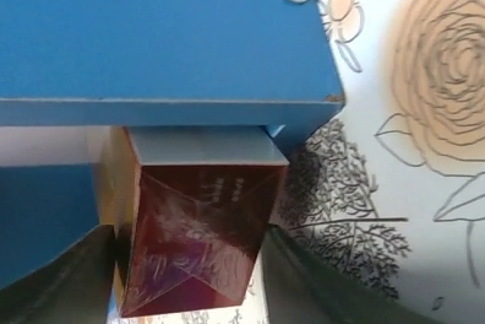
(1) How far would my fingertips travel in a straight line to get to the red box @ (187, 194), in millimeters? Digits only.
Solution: 32
